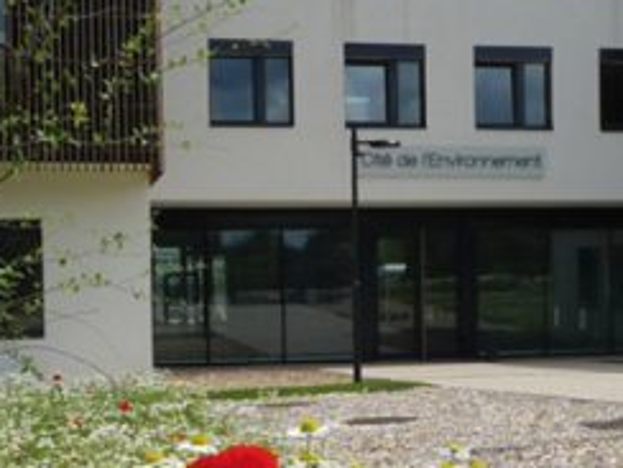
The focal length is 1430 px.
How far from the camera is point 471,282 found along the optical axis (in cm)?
2774

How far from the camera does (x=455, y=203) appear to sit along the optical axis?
26739 millimetres

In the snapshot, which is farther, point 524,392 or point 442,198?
point 442,198

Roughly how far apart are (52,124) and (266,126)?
20.3m

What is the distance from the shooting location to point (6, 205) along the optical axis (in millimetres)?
20950

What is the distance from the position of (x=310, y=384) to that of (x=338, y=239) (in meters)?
7.43

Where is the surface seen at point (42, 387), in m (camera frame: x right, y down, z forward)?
(-2.94, 1.69, 15.77)

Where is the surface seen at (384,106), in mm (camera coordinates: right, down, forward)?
(1329, -2286, 26059)

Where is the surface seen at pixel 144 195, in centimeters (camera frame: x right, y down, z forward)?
(-256, -57, 2229)

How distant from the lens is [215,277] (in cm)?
2641

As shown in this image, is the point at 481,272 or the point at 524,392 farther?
the point at 481,272

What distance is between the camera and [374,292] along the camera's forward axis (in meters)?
27.6

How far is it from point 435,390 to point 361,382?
1.60m

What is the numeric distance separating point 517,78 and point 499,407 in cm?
1256

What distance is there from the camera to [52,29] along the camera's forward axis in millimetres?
5062

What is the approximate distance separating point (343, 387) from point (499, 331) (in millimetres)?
9456

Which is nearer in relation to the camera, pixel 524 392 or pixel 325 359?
pixel 524 392

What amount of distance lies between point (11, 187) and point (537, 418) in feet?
32.6

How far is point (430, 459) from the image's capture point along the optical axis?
995cm

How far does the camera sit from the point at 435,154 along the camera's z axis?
1032 inches

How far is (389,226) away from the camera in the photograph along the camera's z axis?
27.6 metres
